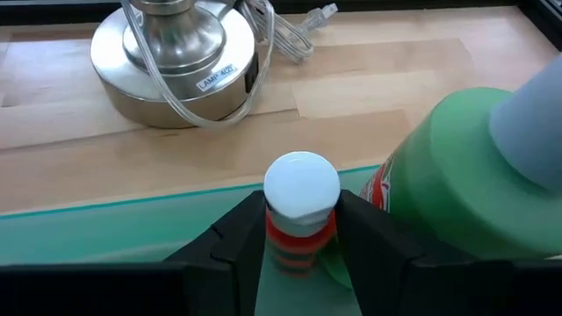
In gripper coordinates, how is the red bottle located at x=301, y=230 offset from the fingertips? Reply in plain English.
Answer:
In gripper coordinates, the offset from the fingertips to the red bottle located at x=301, y=230 is 2 millimetres left, 5 millimetres down and 9 millimetres back.
